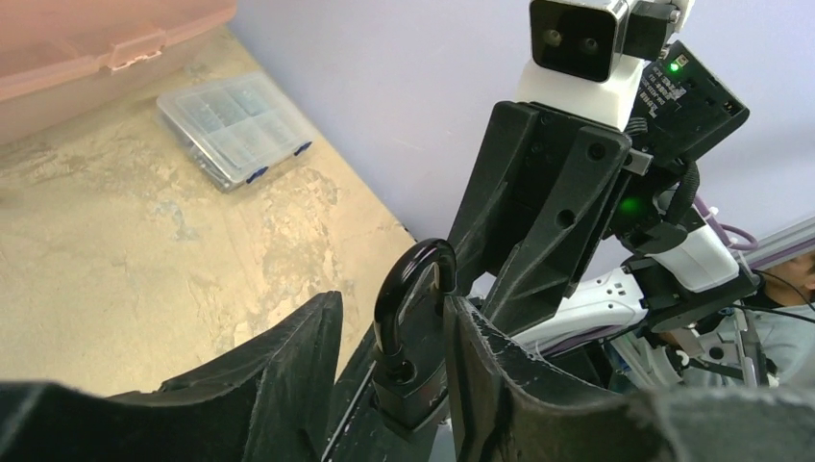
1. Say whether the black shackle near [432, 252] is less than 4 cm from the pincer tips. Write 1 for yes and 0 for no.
1
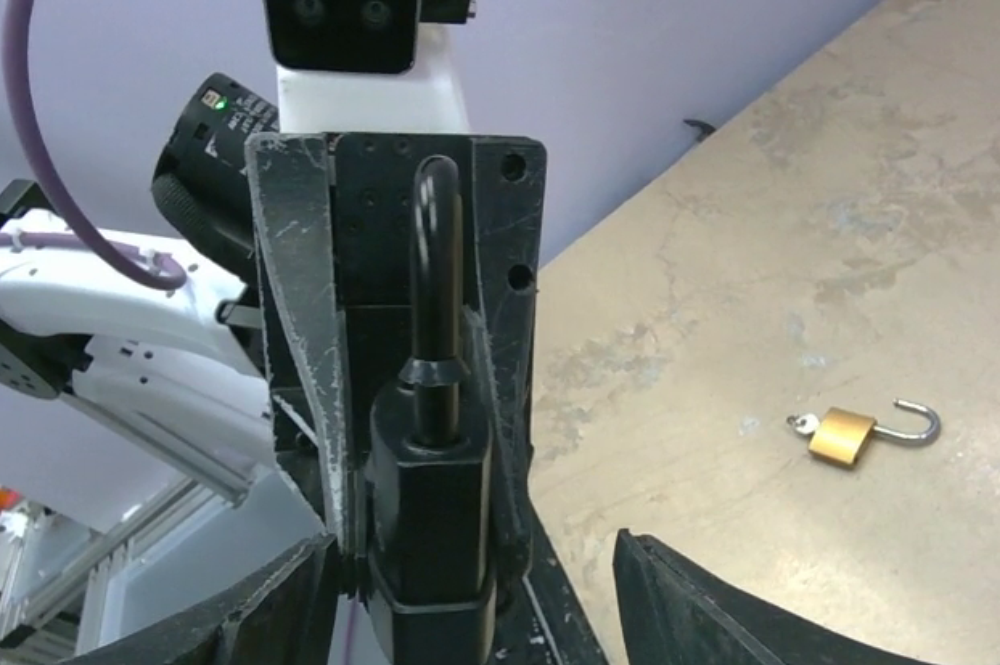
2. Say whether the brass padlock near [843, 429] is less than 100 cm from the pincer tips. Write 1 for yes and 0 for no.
1
